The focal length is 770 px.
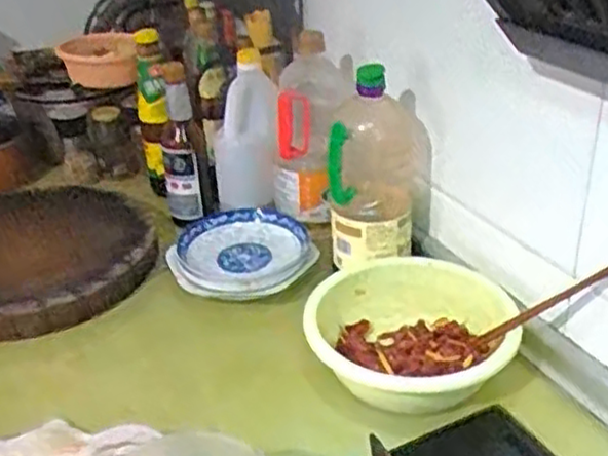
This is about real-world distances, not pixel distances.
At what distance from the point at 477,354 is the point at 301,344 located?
0.190 metres

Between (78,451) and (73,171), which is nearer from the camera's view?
(78,451)

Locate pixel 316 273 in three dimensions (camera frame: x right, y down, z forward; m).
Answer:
(0.016, 0.057, 0.950)

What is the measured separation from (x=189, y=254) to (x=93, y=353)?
0.173 metres

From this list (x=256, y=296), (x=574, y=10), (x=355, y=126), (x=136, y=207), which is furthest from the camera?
(x=136, y=207)

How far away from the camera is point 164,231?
102.7 cm

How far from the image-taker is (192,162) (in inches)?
39.64

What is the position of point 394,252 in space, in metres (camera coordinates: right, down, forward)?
(0.109, 0.029, 0.921)

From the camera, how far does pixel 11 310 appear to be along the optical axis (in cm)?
86.2

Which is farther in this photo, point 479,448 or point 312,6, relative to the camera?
point 312,6

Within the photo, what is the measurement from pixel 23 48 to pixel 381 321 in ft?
1.772

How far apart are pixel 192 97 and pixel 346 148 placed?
252mm

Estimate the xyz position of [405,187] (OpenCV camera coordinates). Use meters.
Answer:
(0.116, -0.047, 0.882)

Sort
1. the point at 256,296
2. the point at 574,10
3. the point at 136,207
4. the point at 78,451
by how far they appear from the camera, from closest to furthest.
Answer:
the point at 574,10
the point at 78,451
the point at 256,296
the point at 136,207

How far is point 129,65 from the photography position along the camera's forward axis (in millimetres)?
992

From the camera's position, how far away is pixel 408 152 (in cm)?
88.1

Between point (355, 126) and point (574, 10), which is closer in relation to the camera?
point (574, 10)

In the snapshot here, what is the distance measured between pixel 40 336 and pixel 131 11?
0.428 metres

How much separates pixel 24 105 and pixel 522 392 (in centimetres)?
69.9

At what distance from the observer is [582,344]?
785mm

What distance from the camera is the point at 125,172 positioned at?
1088 mm

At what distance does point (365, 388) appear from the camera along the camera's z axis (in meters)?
0.736

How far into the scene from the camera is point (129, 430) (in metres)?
0.704
